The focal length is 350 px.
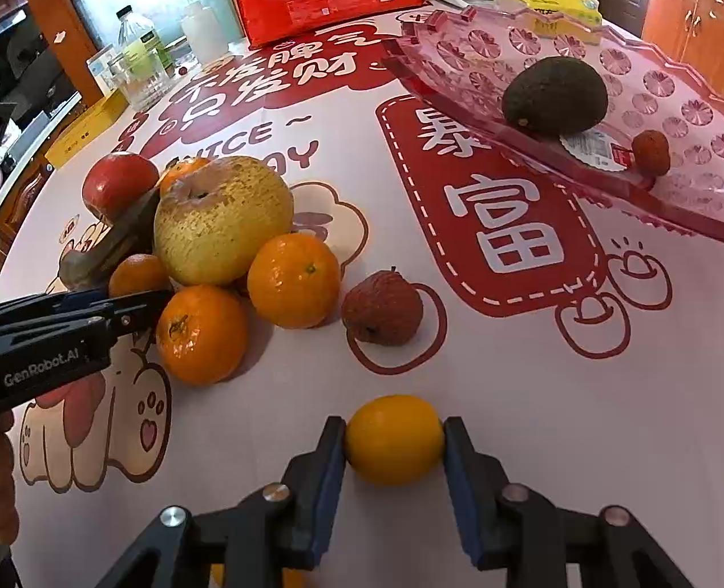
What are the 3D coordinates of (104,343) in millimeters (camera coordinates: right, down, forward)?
(-94, 14, 100)

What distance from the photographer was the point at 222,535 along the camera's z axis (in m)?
0.061

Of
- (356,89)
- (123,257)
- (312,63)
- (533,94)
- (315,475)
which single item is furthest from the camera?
(312,63)

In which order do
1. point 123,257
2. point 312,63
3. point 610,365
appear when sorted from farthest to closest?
point 312,63, point 123,257, point 610,365

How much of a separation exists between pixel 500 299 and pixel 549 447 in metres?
0.068

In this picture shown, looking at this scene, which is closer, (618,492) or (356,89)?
(618,492)

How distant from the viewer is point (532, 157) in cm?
10.0

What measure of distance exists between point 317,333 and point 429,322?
5.1 centimetres

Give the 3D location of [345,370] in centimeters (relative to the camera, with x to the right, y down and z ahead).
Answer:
(-0.7, 3.2, 14.5)

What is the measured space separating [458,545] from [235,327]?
0.125 m

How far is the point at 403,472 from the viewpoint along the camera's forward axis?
99 mm

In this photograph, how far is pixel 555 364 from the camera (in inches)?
5.03

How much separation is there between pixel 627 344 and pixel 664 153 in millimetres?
141

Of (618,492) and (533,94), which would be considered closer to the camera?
(618,492)

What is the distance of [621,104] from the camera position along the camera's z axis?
196 millimetres

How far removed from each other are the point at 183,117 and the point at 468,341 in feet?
1.324

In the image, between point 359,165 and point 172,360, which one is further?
point 359,165

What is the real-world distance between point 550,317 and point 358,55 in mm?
350

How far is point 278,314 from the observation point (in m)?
0.139

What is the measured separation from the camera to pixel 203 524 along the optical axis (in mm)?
64

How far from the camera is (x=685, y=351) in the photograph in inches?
4.46

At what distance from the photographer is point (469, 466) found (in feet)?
0.266

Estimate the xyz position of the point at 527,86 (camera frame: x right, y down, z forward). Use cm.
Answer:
(9.7, -13.3, 17.2)
